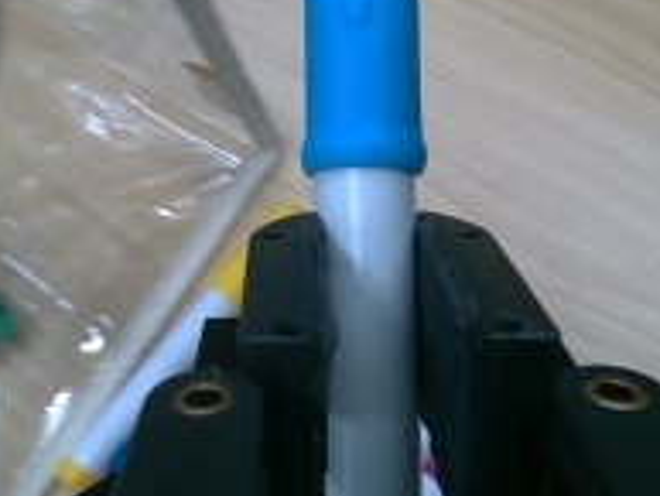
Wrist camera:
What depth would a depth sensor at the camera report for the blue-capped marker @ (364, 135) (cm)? Around 10.9 cm
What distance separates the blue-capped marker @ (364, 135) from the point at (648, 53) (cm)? Around 25.9 cm
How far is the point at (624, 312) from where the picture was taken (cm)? Around 28.3 cm
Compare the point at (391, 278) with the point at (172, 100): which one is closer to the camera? The point at (391, 278)
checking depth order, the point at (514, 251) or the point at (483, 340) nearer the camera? The point at (483, 340)
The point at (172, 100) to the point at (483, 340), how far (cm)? Around 28.3 cm
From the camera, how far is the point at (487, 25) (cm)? Around 33.3 cm
